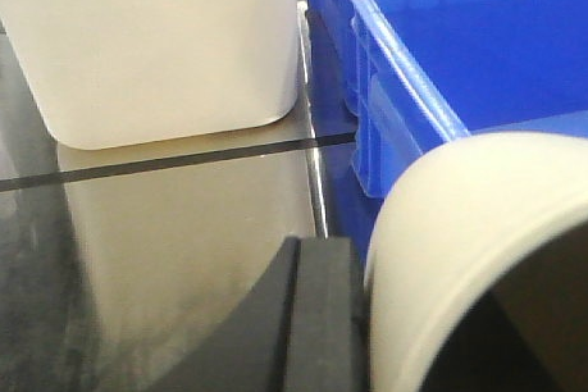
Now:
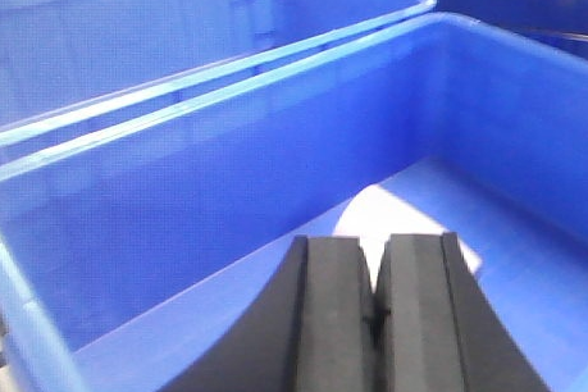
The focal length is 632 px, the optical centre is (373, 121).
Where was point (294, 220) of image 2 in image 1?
[577, 104]
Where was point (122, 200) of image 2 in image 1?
[452, 28]
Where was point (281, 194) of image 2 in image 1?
[578, 71]
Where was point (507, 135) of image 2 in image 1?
out of view
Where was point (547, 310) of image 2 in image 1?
out of view
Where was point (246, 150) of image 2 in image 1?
[561, 16]
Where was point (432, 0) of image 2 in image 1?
out of view
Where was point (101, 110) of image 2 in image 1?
out of view
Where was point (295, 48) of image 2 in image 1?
out of view
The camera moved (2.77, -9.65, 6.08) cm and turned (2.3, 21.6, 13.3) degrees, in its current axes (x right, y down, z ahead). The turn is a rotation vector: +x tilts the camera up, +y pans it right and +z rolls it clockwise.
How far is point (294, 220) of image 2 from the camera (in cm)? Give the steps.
Same point in image 1: (577, 104)
Lens distortion: small
Corrected for the turn = (577, 104) rotated by (-2.3, -21.6, -13.3) degrees = (328, 112)
Disparity in y = 112 - 220 = -108 px
Pixels from centre = 112 - 121 = -9 px
Depth = (focal length · move down - pixels from centre · move ahead) / disparity = (632 · (-9.65) - (-9) · 6.08) / (-108) = (-6098.8 - (-54.72)) / (-108) = -6044.08 / (-108) = 56.0 cm
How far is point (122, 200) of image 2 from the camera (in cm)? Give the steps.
Same point in image 1: (452, 28)
Lens distortion: small
Corrected for the turn = (452, 28) rotated by (-2.3, -21.6, -13.3) degrees = (191, 64)
Disparity in y = 64 - 200 = -136 px
Pixels from centre = 64 - 121 = -57 px
Depth = (focal length · move down - pixels from centre · move ahead) / disparity = (632 · (-9.65) - (-57) · 6.08) / (-136) = (-6098.8 - (-346.56)) / (-136) = -5752.24 / (-136) = 42.3 cm
